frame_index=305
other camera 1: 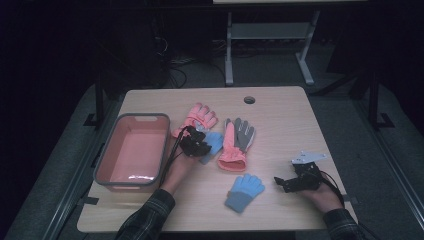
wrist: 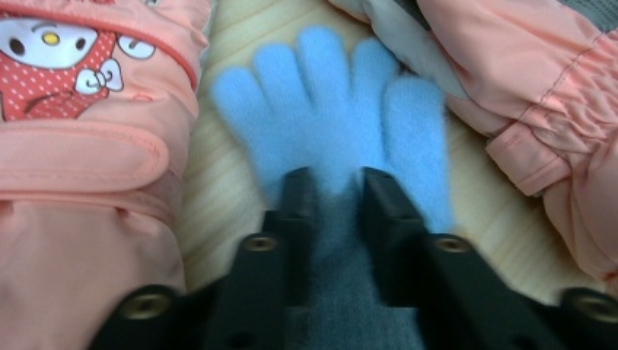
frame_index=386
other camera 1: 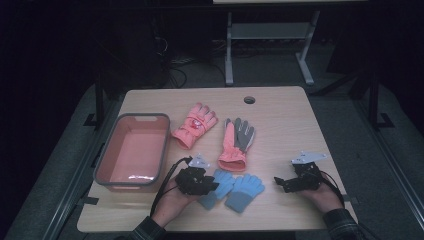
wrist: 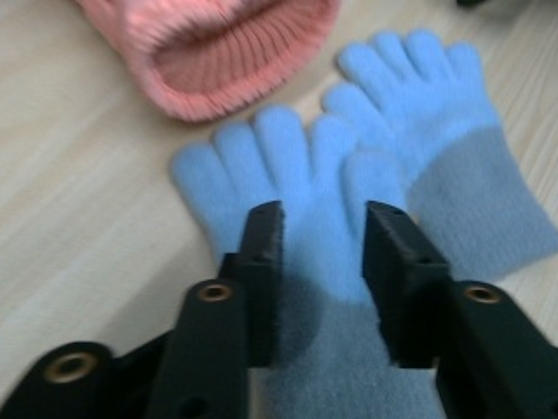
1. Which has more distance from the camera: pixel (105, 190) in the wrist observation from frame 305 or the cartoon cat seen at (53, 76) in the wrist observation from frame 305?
the cartoon cat seen at (53, 76) in the wrist observation from frame 305
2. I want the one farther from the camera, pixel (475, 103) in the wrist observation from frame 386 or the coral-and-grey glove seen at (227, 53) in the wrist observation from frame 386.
pixel (475, 103) in the wrist observation from frame 386
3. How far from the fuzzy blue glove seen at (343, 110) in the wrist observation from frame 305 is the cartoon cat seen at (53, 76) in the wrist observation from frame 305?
92 mm
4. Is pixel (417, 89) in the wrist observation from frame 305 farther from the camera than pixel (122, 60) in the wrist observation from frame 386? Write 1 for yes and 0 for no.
0
